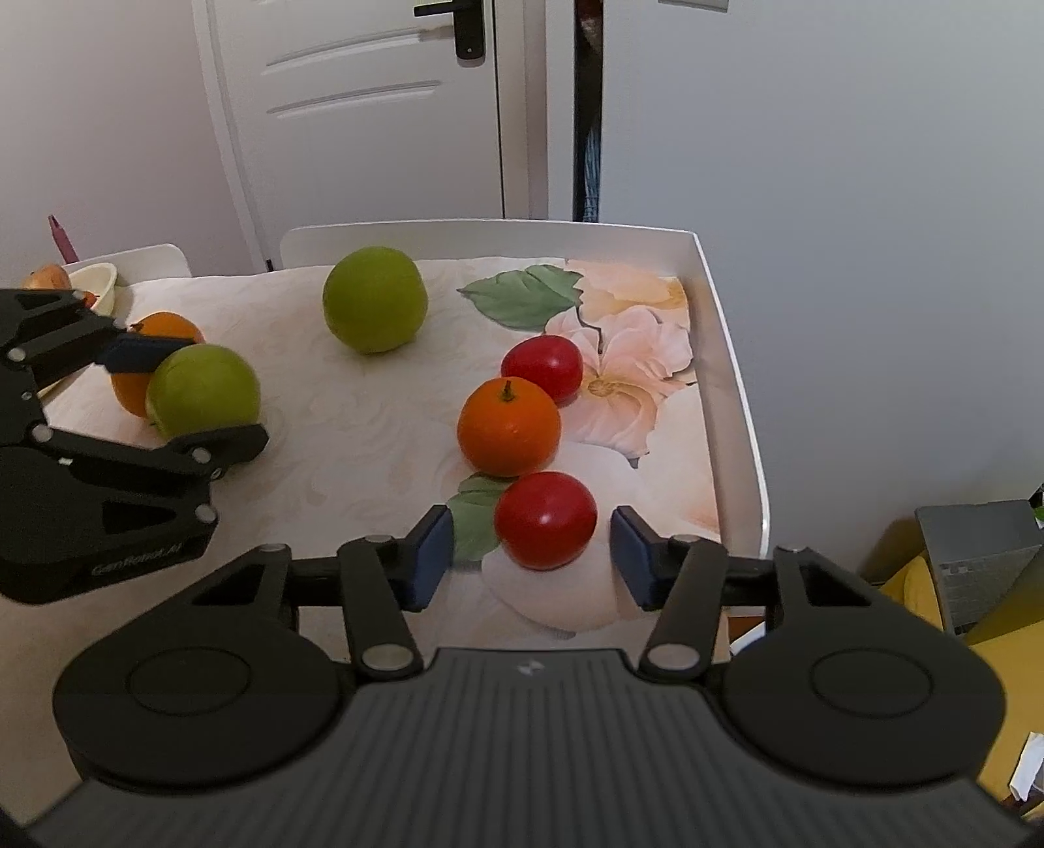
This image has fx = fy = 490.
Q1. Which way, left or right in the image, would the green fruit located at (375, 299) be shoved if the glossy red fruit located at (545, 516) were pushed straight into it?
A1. Left

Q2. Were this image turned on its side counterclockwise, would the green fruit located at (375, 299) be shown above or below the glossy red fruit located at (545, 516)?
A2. Below

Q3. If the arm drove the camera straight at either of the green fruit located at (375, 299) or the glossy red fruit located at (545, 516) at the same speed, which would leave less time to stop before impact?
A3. The glossy red fruit

